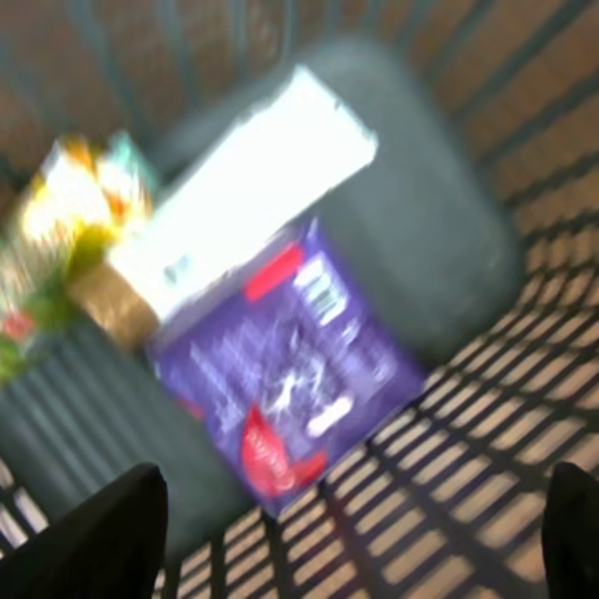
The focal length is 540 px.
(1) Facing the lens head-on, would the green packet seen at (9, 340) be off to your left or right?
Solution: right
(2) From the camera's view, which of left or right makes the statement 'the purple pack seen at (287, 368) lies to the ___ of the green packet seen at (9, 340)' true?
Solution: right
